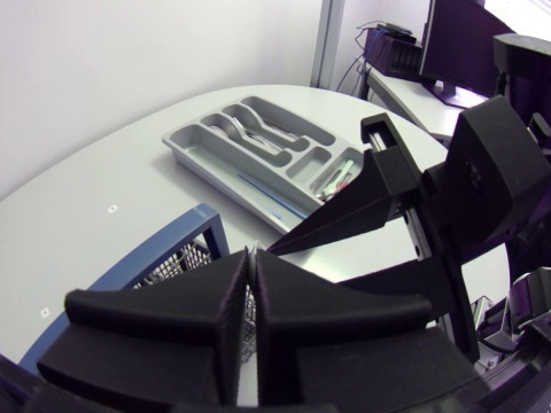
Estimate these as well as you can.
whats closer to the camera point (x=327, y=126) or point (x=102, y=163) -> point (x=102, y=163)
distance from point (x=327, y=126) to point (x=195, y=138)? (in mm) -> 346
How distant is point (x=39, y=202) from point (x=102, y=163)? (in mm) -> 180
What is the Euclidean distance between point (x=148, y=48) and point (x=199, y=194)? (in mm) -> 436
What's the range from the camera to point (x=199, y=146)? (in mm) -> 545
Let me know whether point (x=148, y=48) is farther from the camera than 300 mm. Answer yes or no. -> Yes.
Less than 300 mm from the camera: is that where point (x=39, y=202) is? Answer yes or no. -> No.
